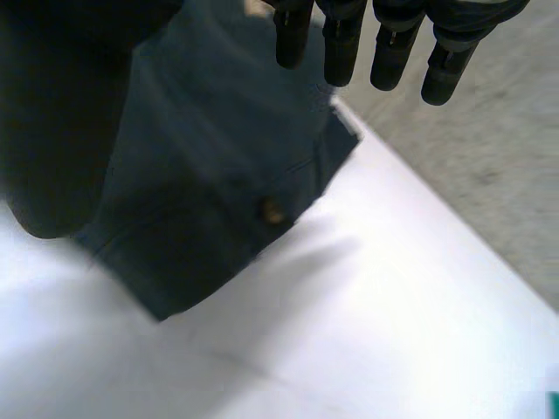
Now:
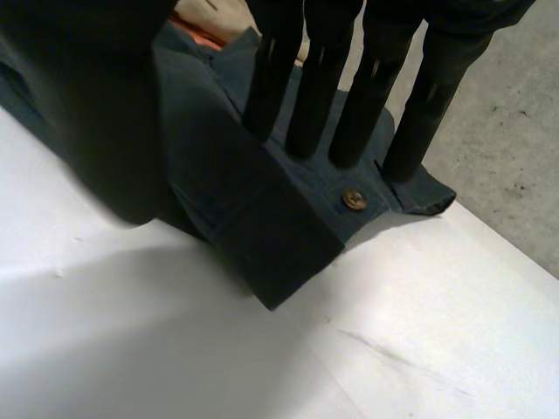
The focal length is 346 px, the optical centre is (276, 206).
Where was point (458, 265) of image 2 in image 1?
[390, 261]
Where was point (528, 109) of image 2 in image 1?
[506, 92]
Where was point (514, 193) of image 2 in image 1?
[482, 179]
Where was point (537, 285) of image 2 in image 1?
[482, 277]
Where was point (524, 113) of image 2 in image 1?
[502, 96]
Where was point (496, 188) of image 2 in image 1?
[465, 173]
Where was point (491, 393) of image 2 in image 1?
[367, 405]
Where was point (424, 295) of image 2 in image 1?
[330, 298]
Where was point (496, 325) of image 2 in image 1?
[408, 327]
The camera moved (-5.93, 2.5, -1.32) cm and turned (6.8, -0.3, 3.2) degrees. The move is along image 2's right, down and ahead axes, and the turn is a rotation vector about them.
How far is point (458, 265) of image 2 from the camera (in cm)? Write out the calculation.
In image 1: (390, 261)
Lens distortion: small
Corrected for the turn = (390, 261) rotated by (-6.8, 0.3, -3.2) degrees = (399, 297)
Parallax in x = 399 − 458 = -59 px
Pixels from centre = 399 − 276 = 123 px
Depth = (focal length × move right − pixels from centre × move ahead) / parallax = (346 × (-5.93) − 123 × (-1.32)) / (-59) = (-2051.78 − (-162.36)) / (-59) = -1889.42 / (-59) = 32.0 cm
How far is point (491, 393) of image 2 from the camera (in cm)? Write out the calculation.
In image 1: (367, 405)
Lens distortion: small
Corrected for the turn = (367, 405) rotated by (-6.8, 0.3, -3.2) degrees = (389, 458)
Parallax in x = 389 − 491 = -102 px
Pixels from centre = 389 − 276 = 113 px
Depth = (focal length × move right − pixels from centre × move ahead) / parallax = (346 × (-5.93) − 113 × (-1.32)) / (-102) = (-2051.78 − (-149.16)) / (-102) = -1902.62 / (-102) = 18.7 cm
